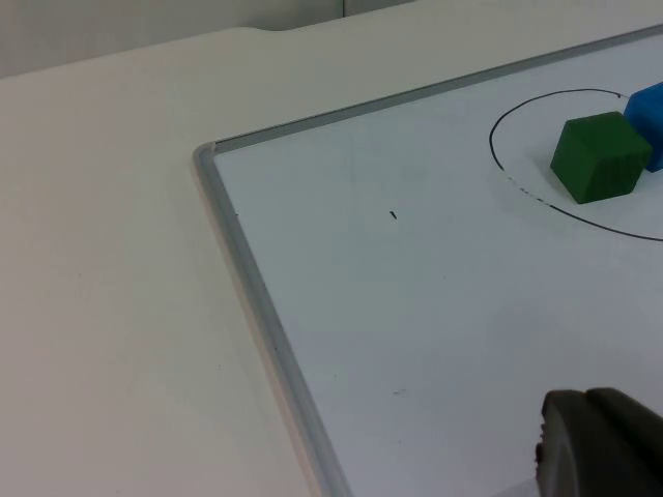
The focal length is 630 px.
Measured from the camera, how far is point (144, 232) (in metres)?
0.521

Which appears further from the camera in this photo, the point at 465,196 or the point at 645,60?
the point at 645,60

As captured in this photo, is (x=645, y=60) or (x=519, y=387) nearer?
(x=519, y=387)

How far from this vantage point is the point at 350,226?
519mm

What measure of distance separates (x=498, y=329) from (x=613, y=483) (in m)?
0.373

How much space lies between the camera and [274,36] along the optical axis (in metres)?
0.721

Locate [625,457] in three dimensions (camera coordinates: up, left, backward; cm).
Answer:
(-2.8, -4.1, -9.2)

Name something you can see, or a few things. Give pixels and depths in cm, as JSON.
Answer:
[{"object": "green cube", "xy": [601, 155], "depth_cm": 49.3}]

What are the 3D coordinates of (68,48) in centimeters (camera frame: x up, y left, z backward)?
(22.7, 28.5, -68.7)

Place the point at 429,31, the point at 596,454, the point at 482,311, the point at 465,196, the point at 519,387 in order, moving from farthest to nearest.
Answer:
the point at 429,31 → the point at 465,196 → the point at 482,311 → the point at 519,387 → the point at 596,454

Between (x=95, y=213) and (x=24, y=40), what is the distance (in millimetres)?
257

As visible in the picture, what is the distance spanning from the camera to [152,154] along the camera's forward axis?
1.924ft

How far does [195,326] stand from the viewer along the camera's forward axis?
0.457 metres

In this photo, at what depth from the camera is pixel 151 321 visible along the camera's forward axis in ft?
1.514

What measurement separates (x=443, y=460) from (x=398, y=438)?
3.0 cm

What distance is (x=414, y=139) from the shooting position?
58.9 cm

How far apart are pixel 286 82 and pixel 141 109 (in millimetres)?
148

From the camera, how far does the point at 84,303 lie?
18.63 inches
